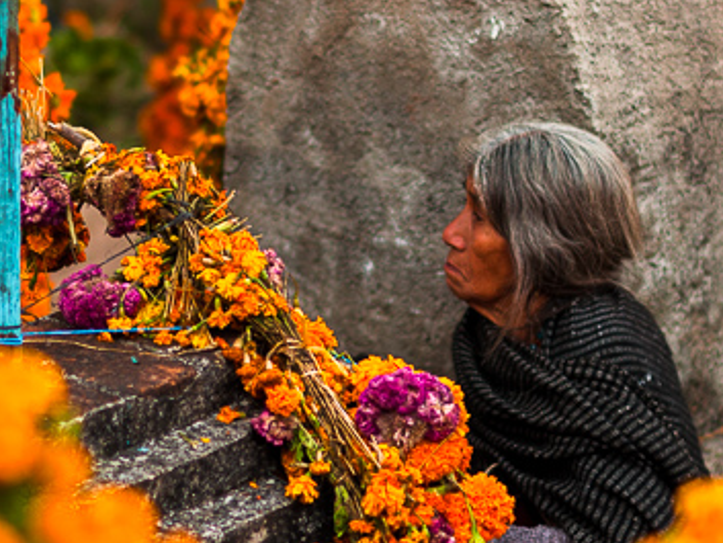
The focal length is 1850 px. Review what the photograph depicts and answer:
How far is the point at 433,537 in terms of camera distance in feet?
10.0

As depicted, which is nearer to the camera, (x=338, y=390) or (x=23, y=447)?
(x=23, y=447)

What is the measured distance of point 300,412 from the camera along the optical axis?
3109mm

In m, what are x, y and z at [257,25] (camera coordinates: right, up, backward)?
(-0.23, 0.53, -3.99)

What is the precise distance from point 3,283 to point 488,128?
3.78 ft

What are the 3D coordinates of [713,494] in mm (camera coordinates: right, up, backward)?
(281, -179, -1529)

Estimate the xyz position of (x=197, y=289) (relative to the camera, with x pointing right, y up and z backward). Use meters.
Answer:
(-0.28, -0.03, -3.20)

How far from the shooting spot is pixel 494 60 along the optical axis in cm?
368

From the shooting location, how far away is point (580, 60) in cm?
357

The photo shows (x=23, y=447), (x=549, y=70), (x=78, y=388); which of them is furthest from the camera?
(x=549, y=70)

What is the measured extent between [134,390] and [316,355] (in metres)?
0.35

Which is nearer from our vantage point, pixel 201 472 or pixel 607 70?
pixel 201 472

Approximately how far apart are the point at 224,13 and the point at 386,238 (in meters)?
0.89

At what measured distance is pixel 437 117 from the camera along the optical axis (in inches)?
150

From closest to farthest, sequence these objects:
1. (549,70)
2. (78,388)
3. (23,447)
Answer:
(23,447), (78,388), (549,70)

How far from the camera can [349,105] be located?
3.91 metres

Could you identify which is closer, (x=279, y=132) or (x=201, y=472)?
(x=201, y=472)

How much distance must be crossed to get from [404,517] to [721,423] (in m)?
1.27

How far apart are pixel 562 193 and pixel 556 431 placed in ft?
1.43

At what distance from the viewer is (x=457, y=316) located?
13.0 feet

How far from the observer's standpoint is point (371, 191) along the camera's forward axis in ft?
12.9

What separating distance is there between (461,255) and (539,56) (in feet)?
1.45

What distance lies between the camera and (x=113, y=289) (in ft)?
10.6
